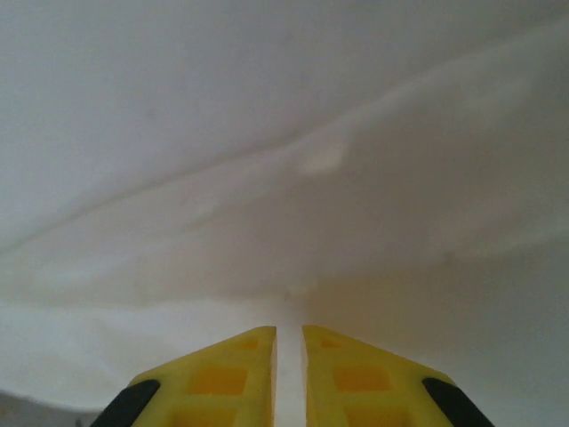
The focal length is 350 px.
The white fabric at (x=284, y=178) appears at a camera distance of 74 millimetres.
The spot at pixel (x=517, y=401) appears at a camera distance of 92 millimetres.
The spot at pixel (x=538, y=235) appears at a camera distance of 62 millimetres.
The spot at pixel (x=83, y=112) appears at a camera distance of 82 millimetres.
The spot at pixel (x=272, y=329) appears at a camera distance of 87 millimetres.
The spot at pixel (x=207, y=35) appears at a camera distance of 61 millimetres.
